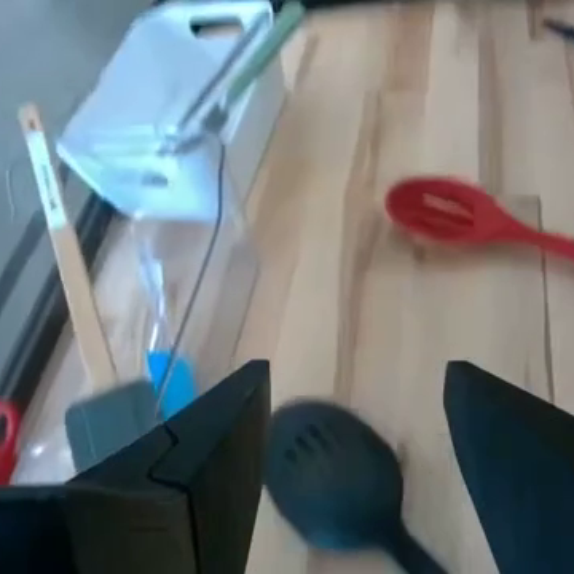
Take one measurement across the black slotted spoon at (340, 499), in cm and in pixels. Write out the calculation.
Physical size ≈ 6.4 cm
Opposite edges: (290, 521), (400, 473)
Apparent size = √((400 − 290)² + (521 − 473)²) = 120 px
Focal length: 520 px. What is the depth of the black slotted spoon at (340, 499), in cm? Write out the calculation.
Depth = focal length × physical size / apparent size = 520 × 6.4 / 120 = 27.7 cm
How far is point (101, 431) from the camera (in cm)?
31.2
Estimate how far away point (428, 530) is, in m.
0.276
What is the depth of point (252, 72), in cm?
43.2
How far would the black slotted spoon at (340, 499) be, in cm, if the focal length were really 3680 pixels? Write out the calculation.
Depth = focal length × physical size / apparent size = 3680 × 6.4 / 120 = 196.3 cm
